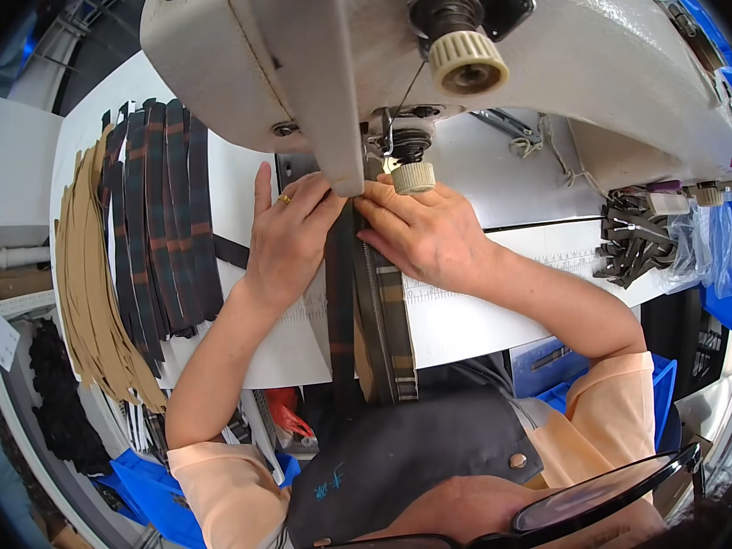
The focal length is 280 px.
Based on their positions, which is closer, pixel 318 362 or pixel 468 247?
pixel 468 247

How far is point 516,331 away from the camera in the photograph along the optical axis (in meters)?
0.26

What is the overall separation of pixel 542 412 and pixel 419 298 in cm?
20.9

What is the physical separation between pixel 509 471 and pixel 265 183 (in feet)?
0.99

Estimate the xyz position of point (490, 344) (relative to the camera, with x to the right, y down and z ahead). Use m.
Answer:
(0.125, 0.070, 0.258)

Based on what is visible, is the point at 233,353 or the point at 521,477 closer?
the point at 521,477

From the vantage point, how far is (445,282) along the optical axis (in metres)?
0.22

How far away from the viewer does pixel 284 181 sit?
0.25 metres

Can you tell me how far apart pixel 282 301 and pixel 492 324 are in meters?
0.20

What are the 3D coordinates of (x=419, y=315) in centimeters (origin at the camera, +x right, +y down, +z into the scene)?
(5.0, 3.8, 25.6)

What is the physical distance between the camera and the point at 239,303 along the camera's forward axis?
0.22 metres

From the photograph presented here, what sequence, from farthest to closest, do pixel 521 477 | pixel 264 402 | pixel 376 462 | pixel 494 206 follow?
1. pixel 264 402
2. pixel 494 206
3. pixel 376 462
4. pixel 521 477

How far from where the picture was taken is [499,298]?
218 mm

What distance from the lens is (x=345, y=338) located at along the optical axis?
243 mm

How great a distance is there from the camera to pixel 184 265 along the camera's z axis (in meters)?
0.24

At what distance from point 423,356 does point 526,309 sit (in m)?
0.11

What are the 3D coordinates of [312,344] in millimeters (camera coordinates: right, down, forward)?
(-51, 67, 259)

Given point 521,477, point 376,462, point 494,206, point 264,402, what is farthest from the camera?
point 264,402

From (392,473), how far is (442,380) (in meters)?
0.22

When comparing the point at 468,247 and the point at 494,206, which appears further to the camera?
the point at 494,206

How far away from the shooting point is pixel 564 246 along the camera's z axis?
248 mm

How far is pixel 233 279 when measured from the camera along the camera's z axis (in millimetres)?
255

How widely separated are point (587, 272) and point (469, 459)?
0.785 ft
